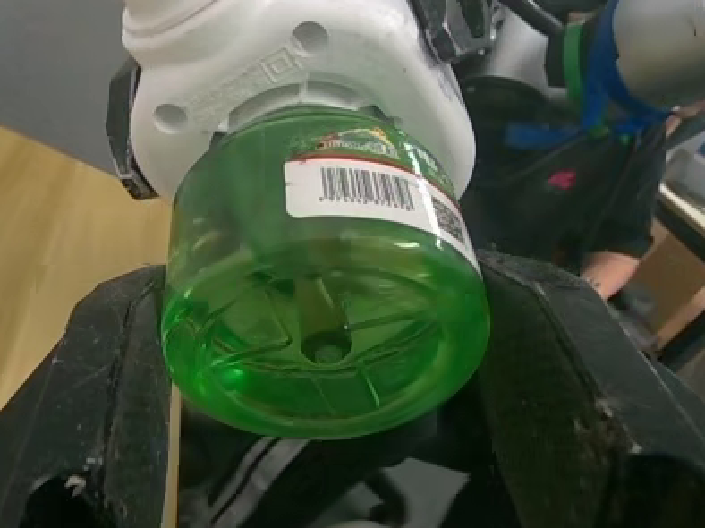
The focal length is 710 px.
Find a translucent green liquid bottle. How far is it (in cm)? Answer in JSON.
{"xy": [326, 315], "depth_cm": 9.1}
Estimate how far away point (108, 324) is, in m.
0.08
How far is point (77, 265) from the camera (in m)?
0.50
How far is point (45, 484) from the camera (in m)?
0.06
